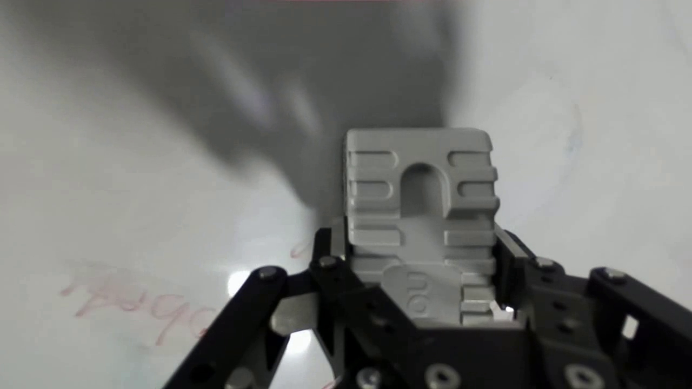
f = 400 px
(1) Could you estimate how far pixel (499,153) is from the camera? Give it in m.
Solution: 0.210
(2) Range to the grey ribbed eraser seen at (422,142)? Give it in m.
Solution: 0.150
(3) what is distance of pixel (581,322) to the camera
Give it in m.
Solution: 0.091
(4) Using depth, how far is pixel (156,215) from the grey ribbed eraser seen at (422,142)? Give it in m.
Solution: 0.114
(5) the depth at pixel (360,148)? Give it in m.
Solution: 0.149
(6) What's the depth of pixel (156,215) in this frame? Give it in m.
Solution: 0.167
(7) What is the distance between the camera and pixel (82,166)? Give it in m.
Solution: 0.151
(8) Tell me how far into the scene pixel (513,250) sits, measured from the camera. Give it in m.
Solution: 0.139
